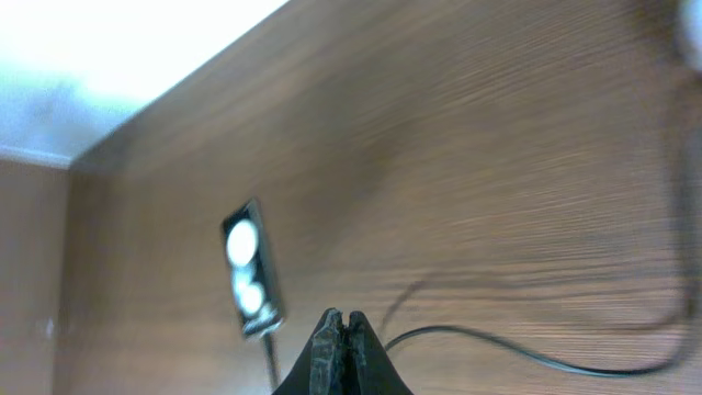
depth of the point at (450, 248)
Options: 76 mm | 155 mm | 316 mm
316 mm

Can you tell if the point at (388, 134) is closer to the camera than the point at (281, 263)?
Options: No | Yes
Yes

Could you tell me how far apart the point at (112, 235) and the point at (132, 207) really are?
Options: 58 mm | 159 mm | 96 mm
96 mm

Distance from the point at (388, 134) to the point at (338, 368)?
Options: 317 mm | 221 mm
317 mm

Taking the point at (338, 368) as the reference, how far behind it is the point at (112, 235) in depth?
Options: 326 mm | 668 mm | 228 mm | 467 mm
668 mm

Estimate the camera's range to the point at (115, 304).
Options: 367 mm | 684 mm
684 mm

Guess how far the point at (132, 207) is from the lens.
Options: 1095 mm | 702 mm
702 mm

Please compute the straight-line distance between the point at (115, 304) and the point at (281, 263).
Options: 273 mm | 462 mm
462 mm

